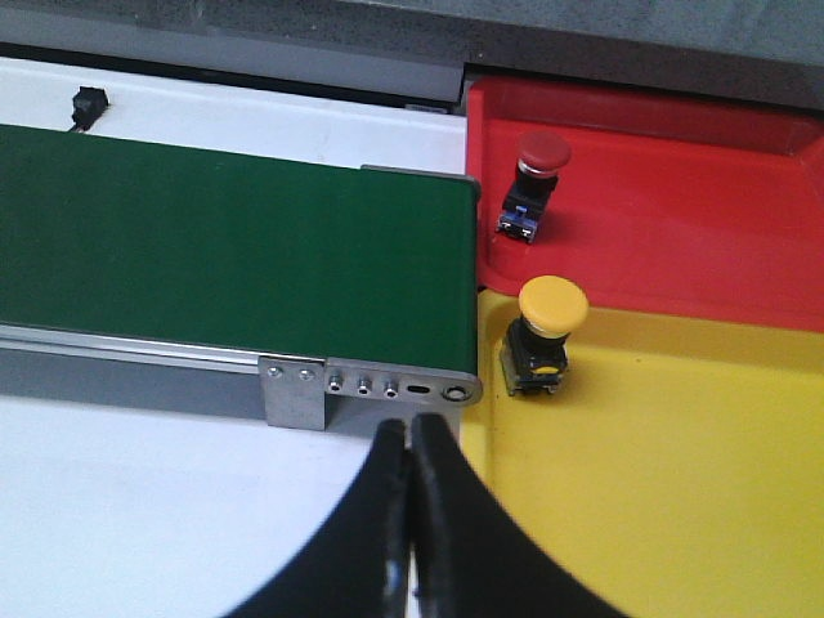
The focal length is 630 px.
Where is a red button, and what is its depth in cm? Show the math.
Location: (545, 151)
Edges: (519, 151), (571, 151)
Span in pixels = 571 - 519 = 52 px
Real span ≈ 3.5 cm
Distance from the camera = focal length * real span / span in pixels = 630 * 3.5 / 52 = 42.4 cm
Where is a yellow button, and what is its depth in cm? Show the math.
Location: (554, 303)
Edges: (536, 278), (571, 330)
Span in pixels = sqrt((571 - 536)^2 + (330 - 278)^2) = 63 px
Real span ≈ 3.6 cm
Distance from the camera = focal length * real span / span in pixels = 630 * 3.6 / 63 = 36.0 cm
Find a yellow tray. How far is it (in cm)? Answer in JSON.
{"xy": [664, 477], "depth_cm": 36.6}
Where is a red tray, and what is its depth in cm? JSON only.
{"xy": [685, 211], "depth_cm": 51.9}
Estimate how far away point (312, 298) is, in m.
0.342
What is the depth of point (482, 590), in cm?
6.4
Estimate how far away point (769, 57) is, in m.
0.508
